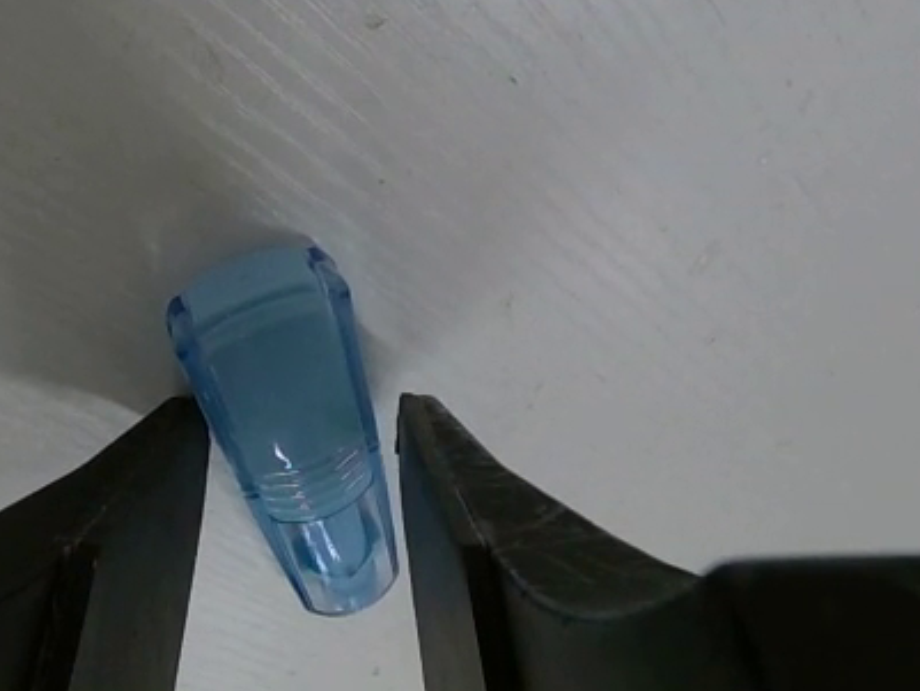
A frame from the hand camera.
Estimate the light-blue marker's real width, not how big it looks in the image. 24 mm
